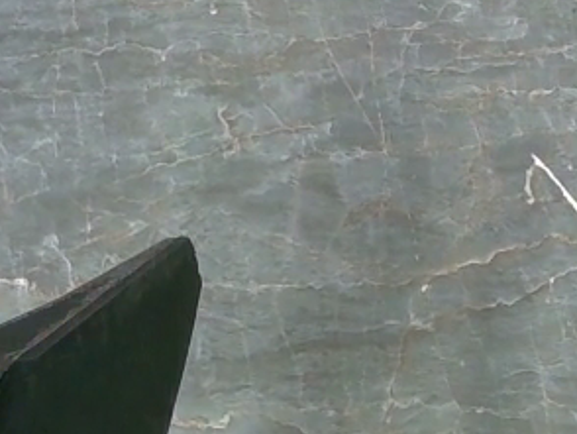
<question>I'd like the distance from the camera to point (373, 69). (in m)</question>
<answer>about 0.361 m</answer>
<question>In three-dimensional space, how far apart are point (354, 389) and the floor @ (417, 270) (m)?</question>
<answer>about 0.059 m</answer>
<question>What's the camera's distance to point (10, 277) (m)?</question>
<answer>about 0.328 m</answer>
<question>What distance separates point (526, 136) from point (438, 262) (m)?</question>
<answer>about 0.079 m</answer>
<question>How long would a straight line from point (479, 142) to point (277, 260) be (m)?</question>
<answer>about 0.112 m</answer>
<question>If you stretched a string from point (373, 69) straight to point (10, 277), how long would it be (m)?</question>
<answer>about 0.178 m</answer>
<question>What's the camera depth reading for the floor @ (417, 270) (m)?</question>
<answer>about 0.346 m</answer>
